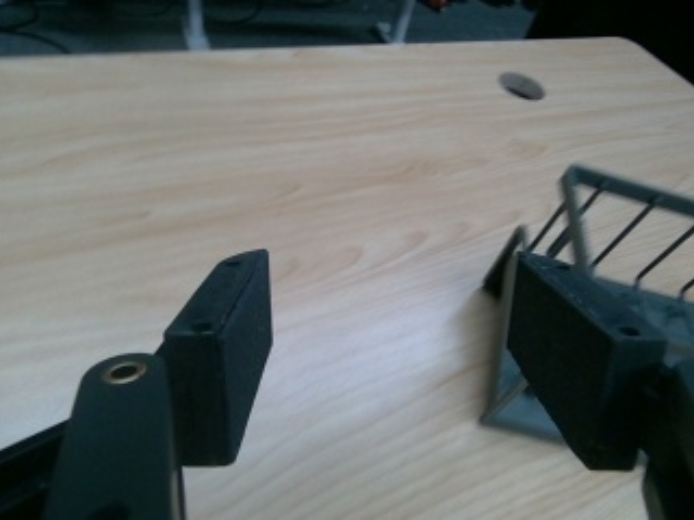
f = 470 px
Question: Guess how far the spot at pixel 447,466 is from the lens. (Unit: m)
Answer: The range from the camera to the spot at pixel 447,466 is 0.230 m.

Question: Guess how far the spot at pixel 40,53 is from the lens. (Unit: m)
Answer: The range from the camera to the spot at pixel 40,53 is 1.419 m.

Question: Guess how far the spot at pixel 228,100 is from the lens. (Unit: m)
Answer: The range from the camera to the spot at pixel 228,100 is 0.373 m.

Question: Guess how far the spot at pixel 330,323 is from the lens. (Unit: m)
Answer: The range from the camera to the spot at pixel 330,323 is 0.266 m.

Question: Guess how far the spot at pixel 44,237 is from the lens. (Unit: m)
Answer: The range from the camera to the spot at pixel 44,237 is 0.265 m.

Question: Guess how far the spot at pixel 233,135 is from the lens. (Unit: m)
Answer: The range from the camera to the spot at pixel 233,135 is 0.348 m.

